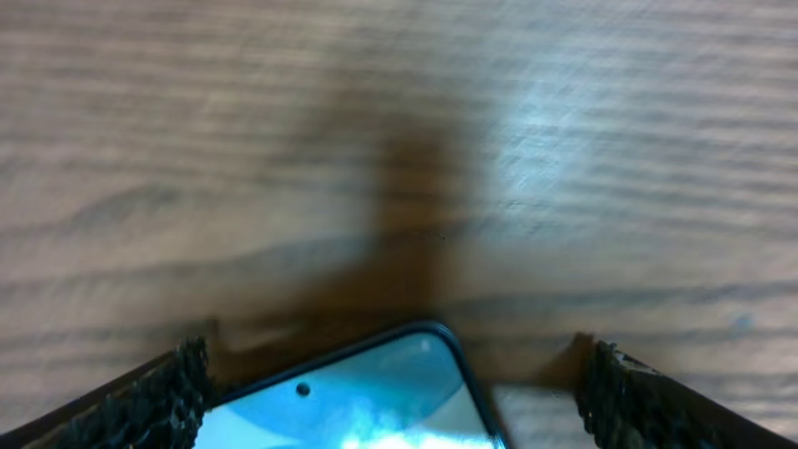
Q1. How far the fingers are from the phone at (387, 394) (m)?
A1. Something like 0.008 m.

